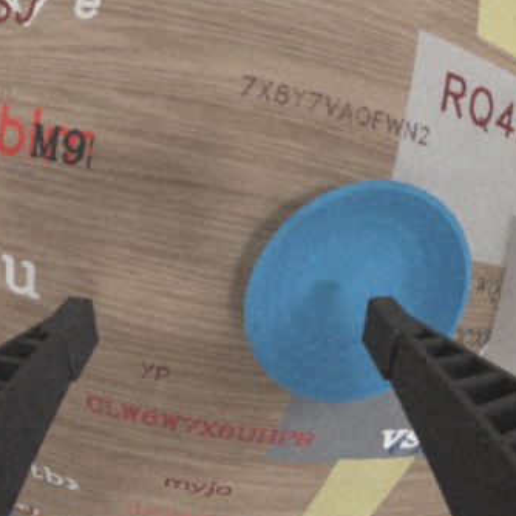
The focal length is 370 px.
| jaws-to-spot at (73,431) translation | 8 centimeters left / 9 centimeters down / 3 centimeters forward |
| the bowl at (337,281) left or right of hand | right |
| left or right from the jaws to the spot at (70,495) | left |
